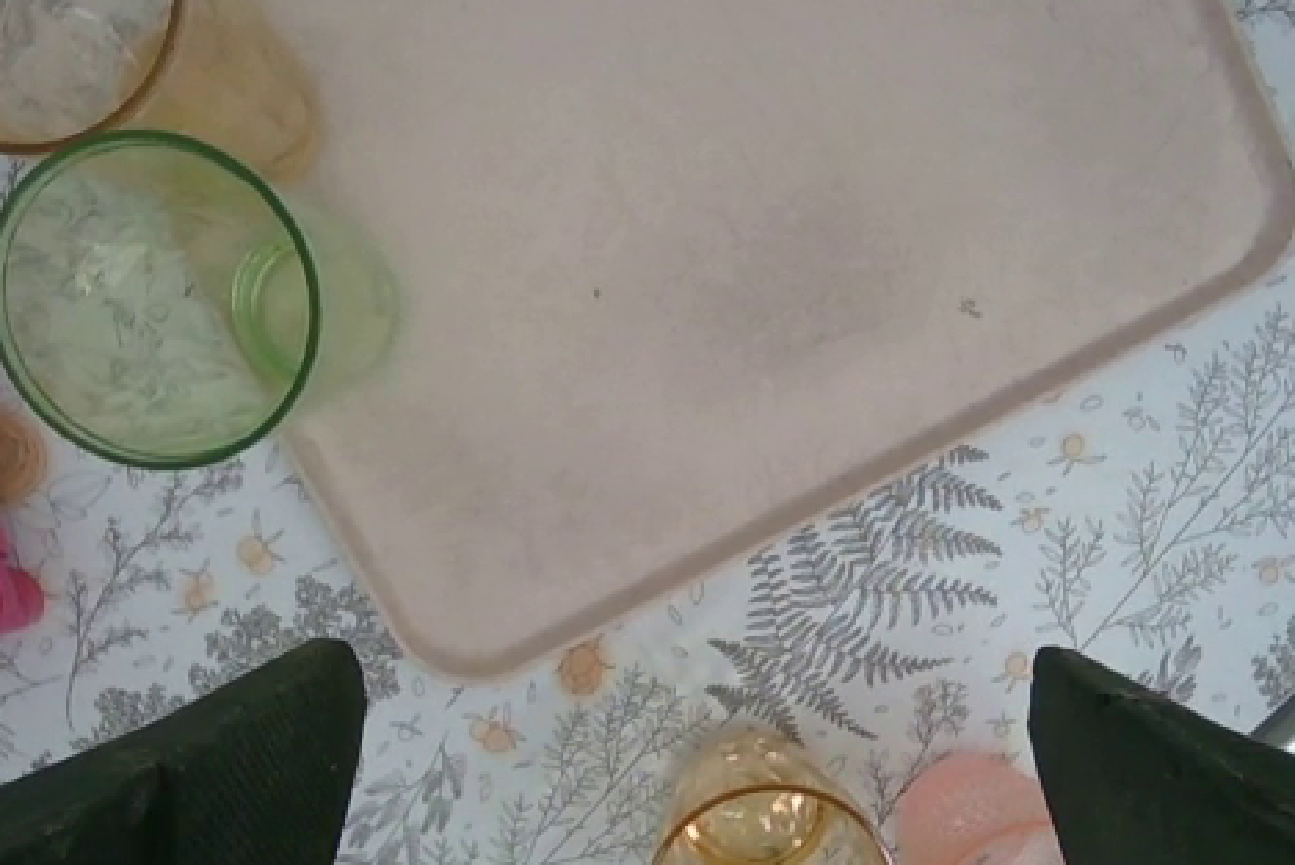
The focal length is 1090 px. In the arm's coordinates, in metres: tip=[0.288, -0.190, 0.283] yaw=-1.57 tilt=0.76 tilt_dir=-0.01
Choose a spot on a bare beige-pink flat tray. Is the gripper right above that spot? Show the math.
Bare beige-pink flat tray: at (777, 225)
Spot straight below the gripper: (689, 504)
Gap right in the image ≈ 0.032 m
Gap up in the image ≈ 0.105 m
Image right, in the arm's axes = (cos(yaw), sin(yaw)) = (cos(-1.57), sin(-1.57)) = (0.001, -1.000)
Image up, in the arm's axes = (-sin(yaw), cos(yaw)) = (1.000, 0.001)
Move = gap right × image right + gap up × image up = 0.032 × (0.001, -1.000) + 0.105 × (1.000, 0.001) = (0.105, -0.032) m
Target = tip + move = (0.288, -0.190) + (0.105, -0.032) = (0.393, -0.222) m
Distance to move = √(0.105² + (-0.032)²) = 0.110 m
Lined up (within 0.02 m)? 0.110 ≥ 0.02, so no
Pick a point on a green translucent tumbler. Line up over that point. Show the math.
Green translucent tumbler: at (156, 294)
Spot straight below the gripper: (689, 504)
Gap right in the image ≈ -0.164 m
Gap up in the image ≈ 0.071 m
Image right, in the arm's axes = (cos(yaw), sin(yaw)) = (cos(-1.57), sin(-1.57)) = (0.001, -1.000)
Image up, in the arm's axes = (-sin(yaw), cos(yaw)) = (1.000, 0.001)
Move = gap right × image right + gap up × image up = -0.164 × (0.001, -1.000) + 0.071 × (1.000, 0.001) = (0.071, 0.164) m
Target = tip + move = (0.288, -0.190) + (0.071, 0.164) = (0.359, -0.026) m
Distance to move = √(0.071² + 0.164²) = 0.179 m
Lined up before moving (within 0.02 m)? 0.179 ≥ 0.02, so no
